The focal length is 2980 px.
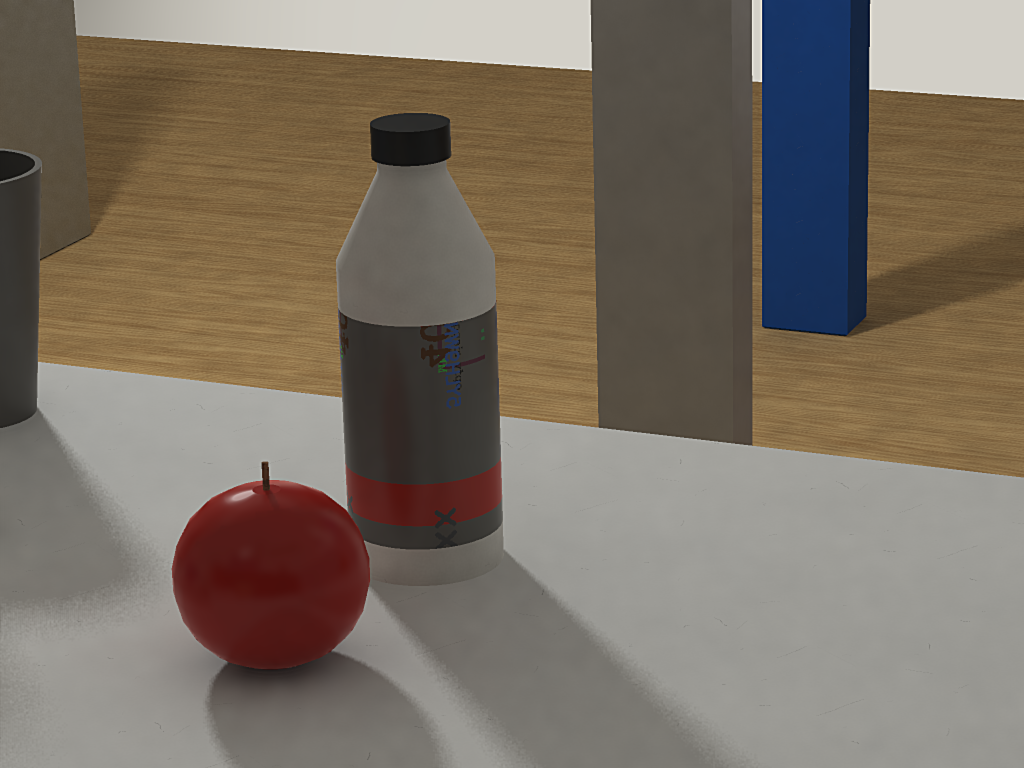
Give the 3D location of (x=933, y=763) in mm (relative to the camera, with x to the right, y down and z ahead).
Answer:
(139, 125, 979)

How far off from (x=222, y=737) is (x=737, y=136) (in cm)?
201.0

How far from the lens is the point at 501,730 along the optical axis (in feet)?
3.32

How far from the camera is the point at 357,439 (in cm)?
112.8

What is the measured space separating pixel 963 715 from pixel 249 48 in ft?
17.74

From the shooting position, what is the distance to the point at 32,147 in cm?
475.6

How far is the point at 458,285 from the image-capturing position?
3.616 ft

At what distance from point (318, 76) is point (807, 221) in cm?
196.9

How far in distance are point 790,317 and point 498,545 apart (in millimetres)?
3228

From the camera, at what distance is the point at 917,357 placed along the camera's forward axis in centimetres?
422.7

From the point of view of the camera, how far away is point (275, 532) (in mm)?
1034

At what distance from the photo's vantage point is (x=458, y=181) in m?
5.22

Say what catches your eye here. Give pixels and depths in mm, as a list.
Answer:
- bottle [420,366]: 1107 mm

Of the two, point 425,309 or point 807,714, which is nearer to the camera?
point 807,714

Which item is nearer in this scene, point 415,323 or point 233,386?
point 415,323

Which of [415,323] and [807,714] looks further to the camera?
[415,323]

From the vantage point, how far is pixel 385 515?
113.0 centimetres

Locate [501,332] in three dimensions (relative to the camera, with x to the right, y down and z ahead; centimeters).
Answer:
(-1.5, -7.6, 439.0)
